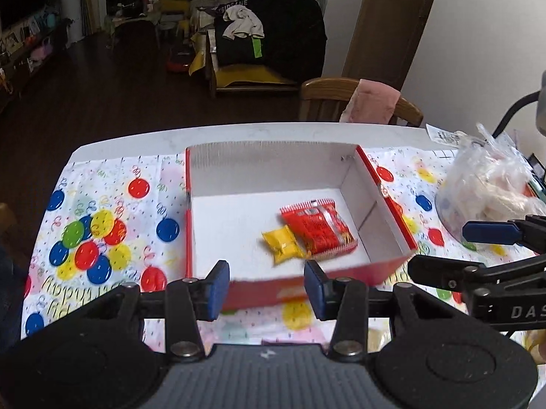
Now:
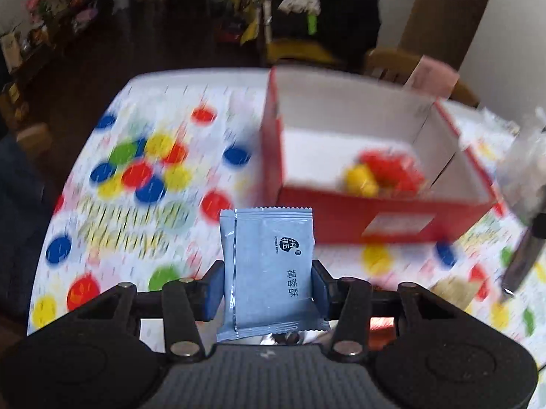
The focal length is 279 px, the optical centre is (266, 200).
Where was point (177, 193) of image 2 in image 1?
[120, 273]
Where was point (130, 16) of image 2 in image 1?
[84, 49]
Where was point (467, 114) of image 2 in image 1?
[405, 138]
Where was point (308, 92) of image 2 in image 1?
[225, 162]
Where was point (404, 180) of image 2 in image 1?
[325, 235]
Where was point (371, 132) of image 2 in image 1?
[295, 185]
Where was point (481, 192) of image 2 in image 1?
[400, 243]
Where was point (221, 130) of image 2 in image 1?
[153, 205]
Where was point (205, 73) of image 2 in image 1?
[139, 138]
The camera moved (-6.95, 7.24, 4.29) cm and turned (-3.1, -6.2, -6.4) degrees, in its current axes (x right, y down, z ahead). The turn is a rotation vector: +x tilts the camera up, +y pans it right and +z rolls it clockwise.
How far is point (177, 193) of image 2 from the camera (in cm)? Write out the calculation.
In image 1: (120, 273)
Lens distortion: too large to triangulate
Depth ≈ 33.7 cm
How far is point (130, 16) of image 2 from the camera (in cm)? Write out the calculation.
In image 1: (84, 49)
Lens distortion: too large to triangulate
Depth ≈ 285.3 cm
